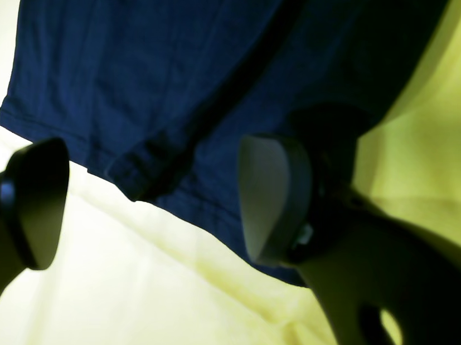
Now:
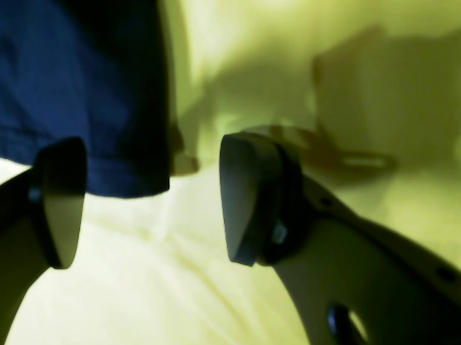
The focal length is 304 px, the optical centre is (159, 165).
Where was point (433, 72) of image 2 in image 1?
out of view
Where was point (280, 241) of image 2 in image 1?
on the gripper
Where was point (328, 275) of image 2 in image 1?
on the gripper
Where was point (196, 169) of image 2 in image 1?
hidden
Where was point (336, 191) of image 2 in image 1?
out of view
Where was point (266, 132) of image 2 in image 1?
hidden
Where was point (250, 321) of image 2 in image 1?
out of view
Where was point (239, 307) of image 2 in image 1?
out of view
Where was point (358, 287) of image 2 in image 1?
on the gripper
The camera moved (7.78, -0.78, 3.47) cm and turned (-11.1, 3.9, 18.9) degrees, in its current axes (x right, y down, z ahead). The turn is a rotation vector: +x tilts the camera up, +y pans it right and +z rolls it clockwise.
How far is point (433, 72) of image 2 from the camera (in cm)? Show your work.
Match in image 1: out of view, so can't triangulate
Depth ~ 8.7 cm
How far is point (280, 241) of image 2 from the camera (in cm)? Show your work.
Match in image 1: it moves with the camera, so can't triangulate
Depth ~ 8.1 cm
